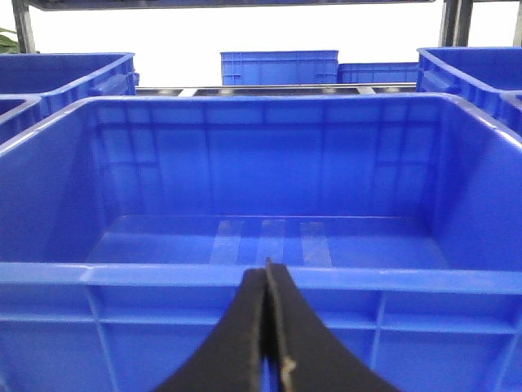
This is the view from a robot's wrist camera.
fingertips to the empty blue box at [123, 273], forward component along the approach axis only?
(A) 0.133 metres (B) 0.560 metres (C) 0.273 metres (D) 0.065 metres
D
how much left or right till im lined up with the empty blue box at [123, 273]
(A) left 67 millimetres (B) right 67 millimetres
A
